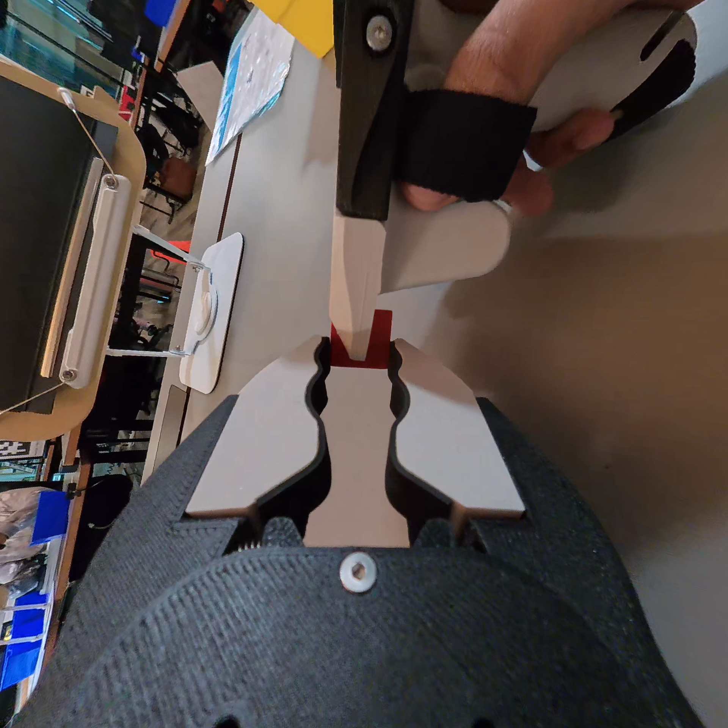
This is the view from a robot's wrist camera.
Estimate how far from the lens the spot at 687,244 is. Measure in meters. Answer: Looks like 0.112m.
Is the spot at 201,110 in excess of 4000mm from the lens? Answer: no
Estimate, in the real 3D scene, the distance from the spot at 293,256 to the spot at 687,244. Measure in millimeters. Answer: The distance is about 285mm.
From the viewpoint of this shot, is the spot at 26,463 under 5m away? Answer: yes
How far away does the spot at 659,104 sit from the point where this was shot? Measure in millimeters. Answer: That's 108mm.
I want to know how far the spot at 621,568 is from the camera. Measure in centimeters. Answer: Around 5.4cm.
